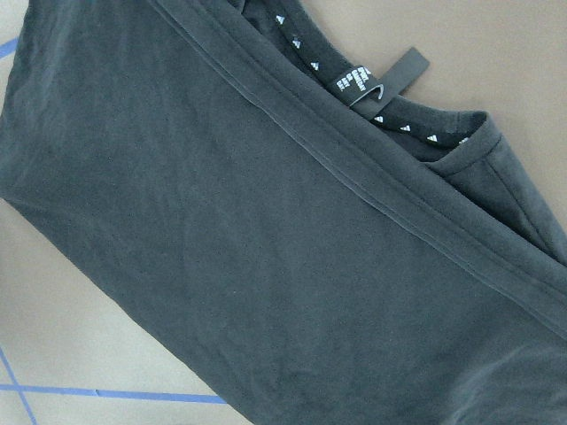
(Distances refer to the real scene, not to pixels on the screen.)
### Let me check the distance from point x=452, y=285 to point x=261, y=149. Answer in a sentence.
The real-world distance between point x=452, y=285 and point x=261, y=149 is approximately 178mm.

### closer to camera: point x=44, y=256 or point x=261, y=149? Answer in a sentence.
Of the two, point x=44, y=256 and point x=261, y=149, the one nearest the camera is point x=261, y=149.

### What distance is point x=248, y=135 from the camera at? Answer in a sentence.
Measured from the camera, point x=248, y=135 is 326mm away.

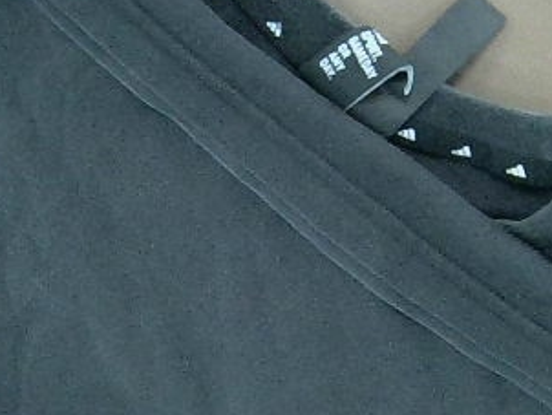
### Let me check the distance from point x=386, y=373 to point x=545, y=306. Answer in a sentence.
The real-world distance between point x=386, y=373 and point x=545, y=306 is approximately 63mm.

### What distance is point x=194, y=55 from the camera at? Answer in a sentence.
Measured from the camera, point x=194, y=55 is 311mm away.

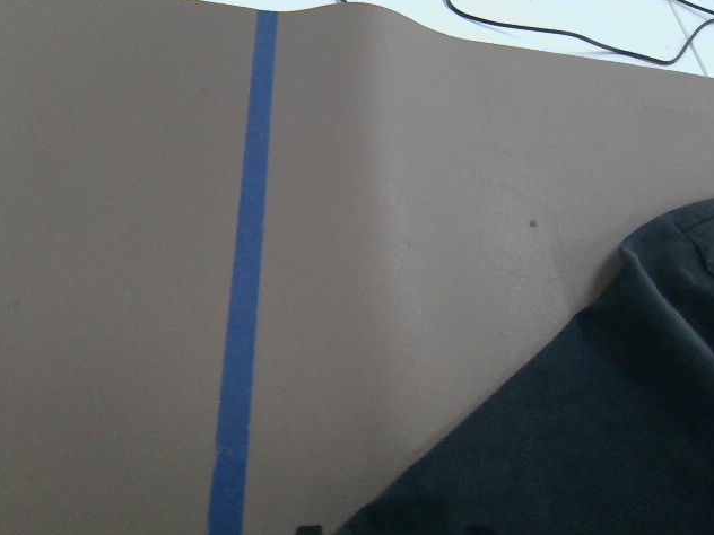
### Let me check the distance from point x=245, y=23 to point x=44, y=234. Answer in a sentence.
The real-world distance between point x=245, y=23 and point x=44, y=234 is approximately 140mm.

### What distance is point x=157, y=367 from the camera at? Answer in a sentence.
Measured from the camera, point x=157, y=367 is 170mm away.

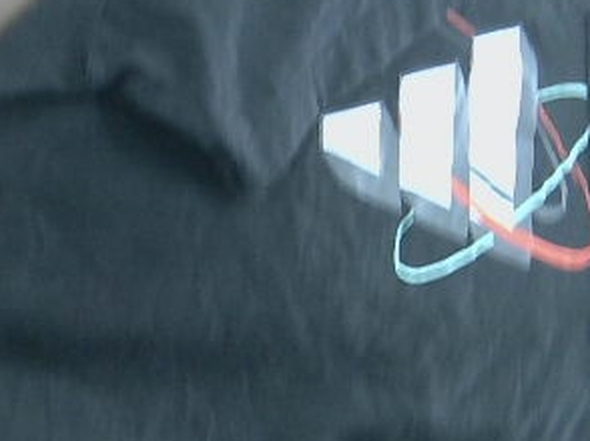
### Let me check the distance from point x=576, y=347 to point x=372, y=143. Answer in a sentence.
The real-world distance between point x=576, y=347 and point x=372, y=143 is approximately 202mm.

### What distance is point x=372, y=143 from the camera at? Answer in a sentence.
Measured from the camera, point x=372, y=143 is 475mm away.

